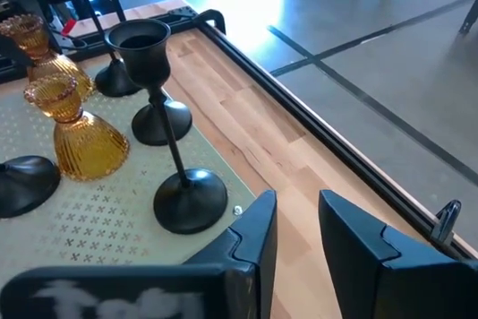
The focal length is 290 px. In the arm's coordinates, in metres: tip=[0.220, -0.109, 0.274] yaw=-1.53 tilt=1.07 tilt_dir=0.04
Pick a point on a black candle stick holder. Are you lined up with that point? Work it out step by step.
Black candle stick holder: at (191, 197)
Where the gripper would land if lowered straight down: below the image
Gap right in the image ≈ -0.086 m
Gap up in the image ≈ 0.082 m
Image right, in the arm's axes = (cos(yaw), sin(yaw)) = (cos(-1.53), sin(-1.53)) = (0.041, -0.999)
Image up, in the arm's axes = (-sin(yaw), cos(yaw)) = (0.999, 0.041)
Move = gap right * image right + gap up * image up = -0.086 * (0.041, -0.999) + 0.082 * (0.999, 0.041) = (0.078, 0.089) m
New position = tip + move = (0.220, -0.109) + (0.078, 0.089) = (0.298, -0.020) m
Length of the move = sqrt(0.078^2 + 0.089^2) = 0.118 m
Lined up (within 0.02 m)? 0.118 >= 0.02, so no
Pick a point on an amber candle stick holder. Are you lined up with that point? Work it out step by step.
Amber candle stick holder: at (91, 145)
Where the gripper would land if lowered straight down: below the image
Gap right in the image ≈ -0.191 m
Gap up in the image ≈ 0.134 m
Image right, in the arm's axes = (cos(yaw), sin(yaw)) = (cos(-1.53), sin(-1.53)) = (0.041, -0.999)
Image up, in the arm's axes = (-sin(yaw), cos(yaw)) = (0.999, 0.041)
Move = gap right * image right + gap up * image up = -0.191 * (0.041, -0.999) + 0.134 * (0.999, 0.041) = (0.126, 0.196) m
New position = tip + move = (0.220, -0.109) + (0.126, 0.196) = (0.346, 0.087) m
Length of the move = sqrt(0.126^2 + 0.196^2) = 0.233 m
Lined up (within 0.02 m)? 0.233 >= 0.02, so no
